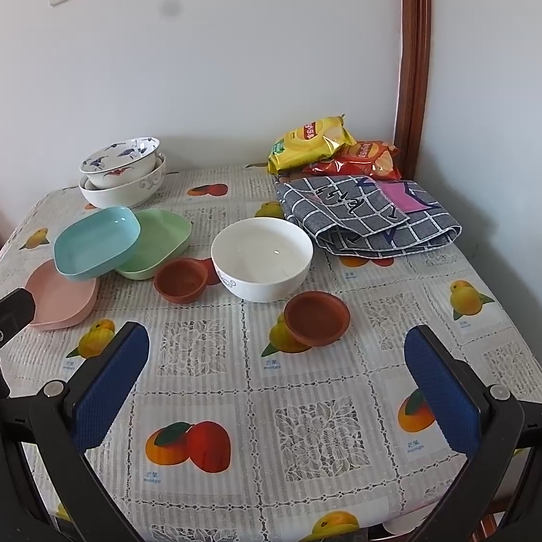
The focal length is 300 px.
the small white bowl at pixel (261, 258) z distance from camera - 415 mm
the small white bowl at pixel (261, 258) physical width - 120 mm
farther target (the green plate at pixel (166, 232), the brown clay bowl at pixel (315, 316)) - the green plate
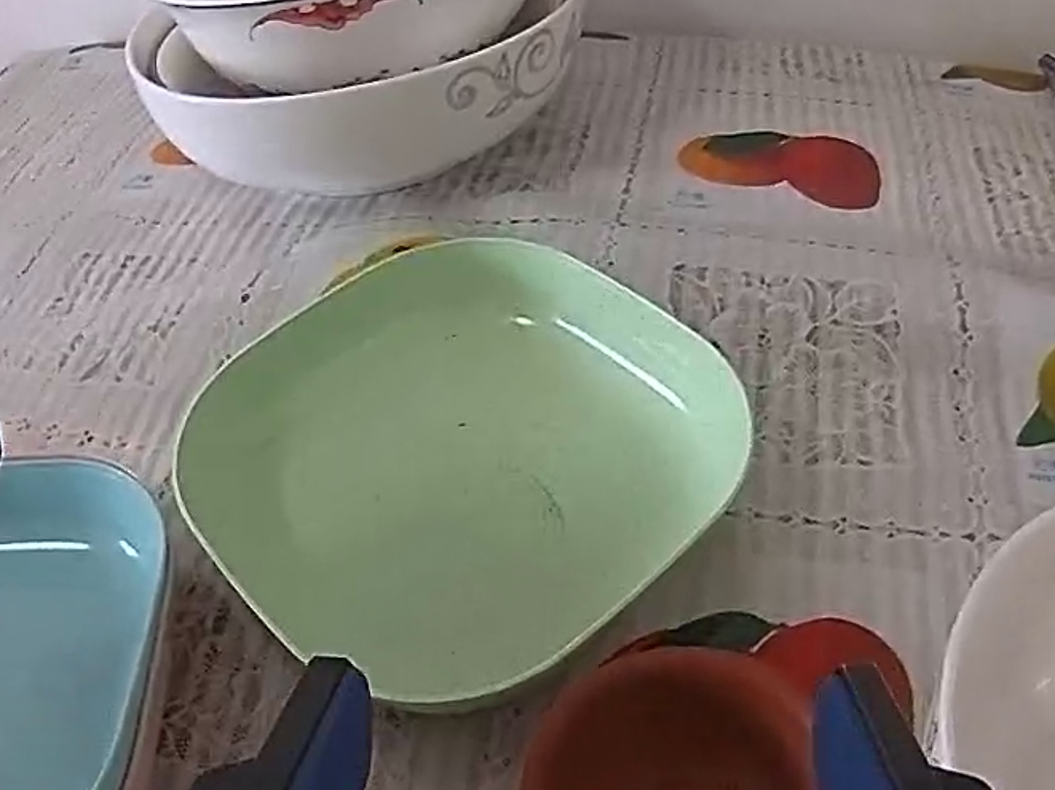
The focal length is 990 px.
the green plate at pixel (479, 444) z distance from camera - 297 mm
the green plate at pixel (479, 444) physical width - 147 mm
